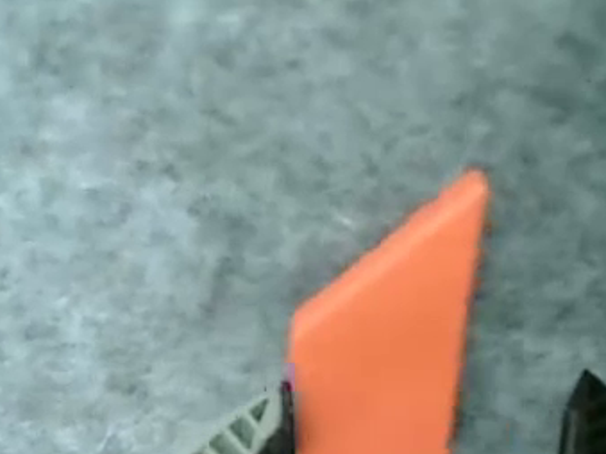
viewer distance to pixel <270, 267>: 121 millimeters
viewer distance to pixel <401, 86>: 113 millimeters
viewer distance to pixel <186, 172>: 118 millimeters
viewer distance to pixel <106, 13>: 114 millimeters
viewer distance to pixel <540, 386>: 123 millimeters
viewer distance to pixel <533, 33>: 110 millimeters
